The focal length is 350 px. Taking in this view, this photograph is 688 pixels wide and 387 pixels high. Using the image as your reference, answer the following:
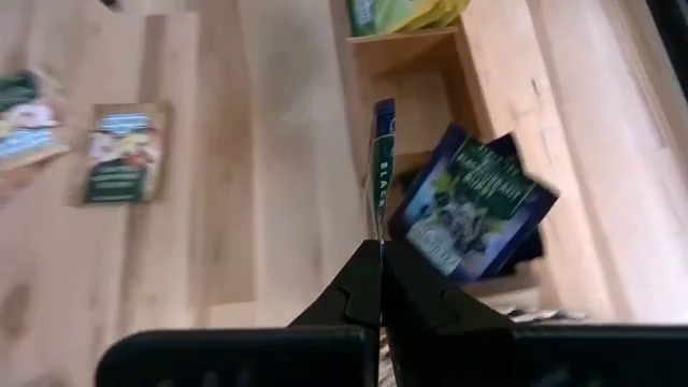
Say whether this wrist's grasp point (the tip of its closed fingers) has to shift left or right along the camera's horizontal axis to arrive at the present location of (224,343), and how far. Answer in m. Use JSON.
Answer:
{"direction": "left", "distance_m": 0.023}

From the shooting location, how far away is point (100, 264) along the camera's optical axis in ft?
0.742

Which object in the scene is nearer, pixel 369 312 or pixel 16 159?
pixel 369 312

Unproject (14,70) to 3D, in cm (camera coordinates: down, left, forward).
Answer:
(-9.4, 25.8, 26.6)

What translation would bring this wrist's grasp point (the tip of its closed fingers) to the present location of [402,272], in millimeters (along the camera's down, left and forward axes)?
(0, -2, -28)

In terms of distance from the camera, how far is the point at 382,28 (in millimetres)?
224

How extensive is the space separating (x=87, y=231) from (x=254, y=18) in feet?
0.653

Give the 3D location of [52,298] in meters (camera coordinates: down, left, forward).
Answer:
(0.067, 0.190, 0.220)

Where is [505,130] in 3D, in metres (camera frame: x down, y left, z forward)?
(-0.045, -0.112, 0.252)

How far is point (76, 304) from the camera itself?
21.9 cm

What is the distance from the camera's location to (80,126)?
25.4 centimetres

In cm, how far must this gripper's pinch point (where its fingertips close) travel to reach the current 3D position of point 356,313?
4.8

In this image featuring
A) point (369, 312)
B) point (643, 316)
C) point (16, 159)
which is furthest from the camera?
point (16, 159)

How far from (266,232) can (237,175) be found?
4.6 centimetres

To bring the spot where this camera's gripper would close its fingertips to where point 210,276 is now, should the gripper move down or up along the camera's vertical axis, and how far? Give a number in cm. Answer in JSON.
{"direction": "down", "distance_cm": 3.5}

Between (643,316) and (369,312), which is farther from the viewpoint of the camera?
(643,316)

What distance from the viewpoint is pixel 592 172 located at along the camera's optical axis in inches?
9.52

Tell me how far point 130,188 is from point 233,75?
0.359 feet

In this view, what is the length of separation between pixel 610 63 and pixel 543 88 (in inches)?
2.30

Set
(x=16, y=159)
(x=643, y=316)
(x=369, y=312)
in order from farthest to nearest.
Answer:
1. (x=16, y=159)
2. (x=643, y=316)
3. (x=369, y=312)

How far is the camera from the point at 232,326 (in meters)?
0.216

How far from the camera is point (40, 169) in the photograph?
24.4cm

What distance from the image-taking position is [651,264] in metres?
0.224

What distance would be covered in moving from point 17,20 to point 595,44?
18.06 inches

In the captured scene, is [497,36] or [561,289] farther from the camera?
[497,36]

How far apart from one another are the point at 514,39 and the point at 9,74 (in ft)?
1.279

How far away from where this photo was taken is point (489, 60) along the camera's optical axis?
268 mm
